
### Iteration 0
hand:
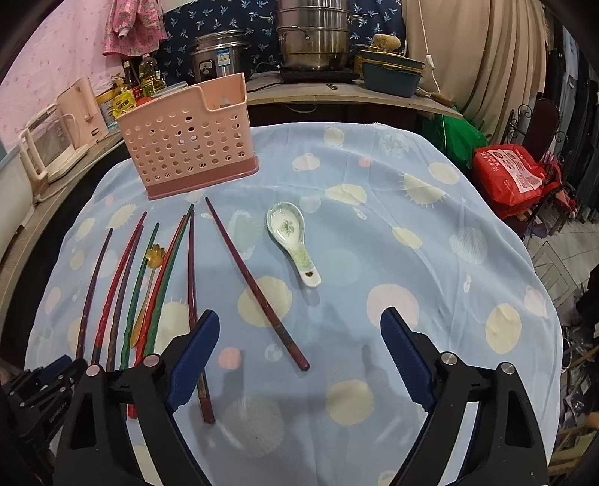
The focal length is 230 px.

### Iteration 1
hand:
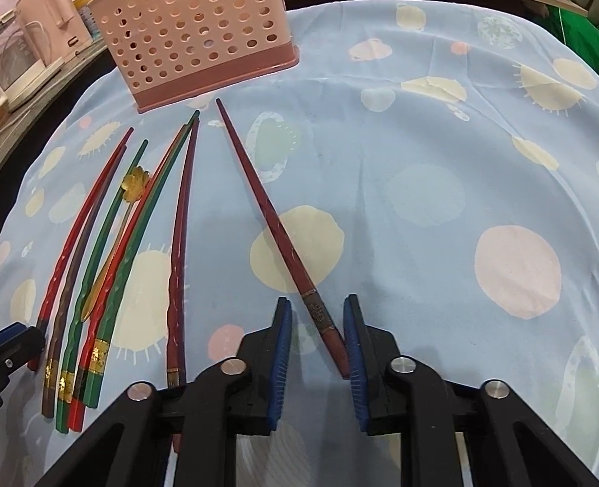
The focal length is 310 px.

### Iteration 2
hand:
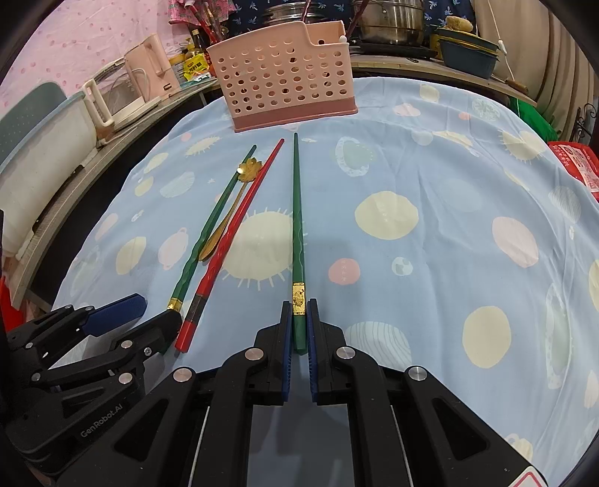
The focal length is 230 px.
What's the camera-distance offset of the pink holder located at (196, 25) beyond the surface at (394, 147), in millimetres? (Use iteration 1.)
45 mm
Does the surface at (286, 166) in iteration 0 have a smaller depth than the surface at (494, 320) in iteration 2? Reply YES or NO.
NO
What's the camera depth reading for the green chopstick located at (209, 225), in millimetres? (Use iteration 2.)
184 mm
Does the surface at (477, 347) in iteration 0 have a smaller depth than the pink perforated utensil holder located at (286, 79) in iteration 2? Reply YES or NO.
YES
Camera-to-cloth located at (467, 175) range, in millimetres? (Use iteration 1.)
147 mm
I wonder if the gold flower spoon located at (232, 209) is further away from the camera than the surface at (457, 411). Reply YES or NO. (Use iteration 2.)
YES
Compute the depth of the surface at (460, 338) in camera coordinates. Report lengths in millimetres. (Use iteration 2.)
96 mm
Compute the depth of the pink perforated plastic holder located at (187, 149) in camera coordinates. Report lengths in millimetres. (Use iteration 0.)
263 mm
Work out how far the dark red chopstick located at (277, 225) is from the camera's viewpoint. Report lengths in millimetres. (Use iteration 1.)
161 mm
